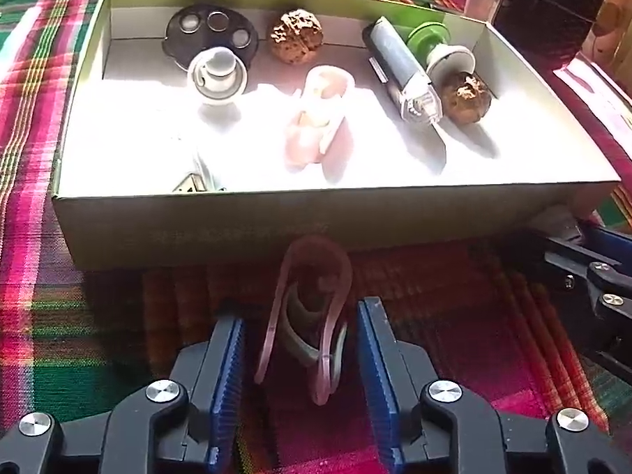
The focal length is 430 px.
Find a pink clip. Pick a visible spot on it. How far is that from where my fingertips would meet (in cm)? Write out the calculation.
Where the fingertips would meet: pixel (298, 312), depth ≈ 13.1 cm
Pink clip: pixel (317, 254), depth ≈ 13.2 cm
Ahead = object depth - fingertip depth = 13.2 - 13.1 = 0.1 cm
Right of the fingertips ≈ 0.6 cm
Down from the fingertips ≈ -1.8 cm
Straight-line distance = sqrt(ahead^2 + right^2 + down^2) = sqrt(0.1^2 + 0.6^2 + (-1.8)^2) = 1.9 cm
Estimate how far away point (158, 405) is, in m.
0.072
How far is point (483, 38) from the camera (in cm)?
26.3
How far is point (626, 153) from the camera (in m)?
0.277
